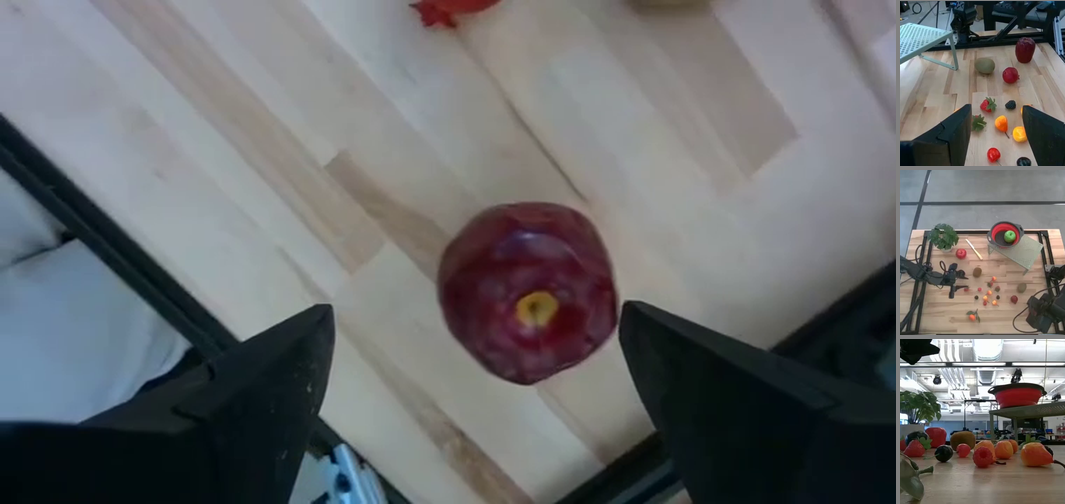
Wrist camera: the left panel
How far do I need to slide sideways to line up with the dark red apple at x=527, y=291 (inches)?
Right 0.7 inches
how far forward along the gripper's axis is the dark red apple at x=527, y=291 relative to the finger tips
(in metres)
0.039 metres
